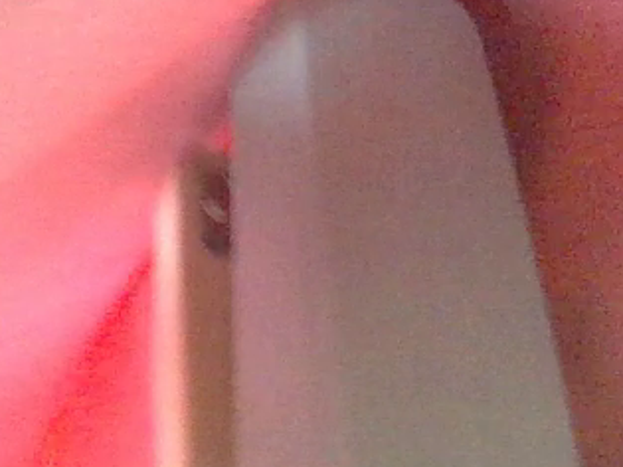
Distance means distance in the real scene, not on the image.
The distance of point (442, 173) from point (459, 428) is about 3.1 centimetres.
Point (289, 107) has a depth from the camera of 9.8 centimetres.
Along the camera's viewing axis, point (598, 177) is 12.0 centimetres out.
The distance from the camera to point (343, 335) comes out to 8.5 centimetres.
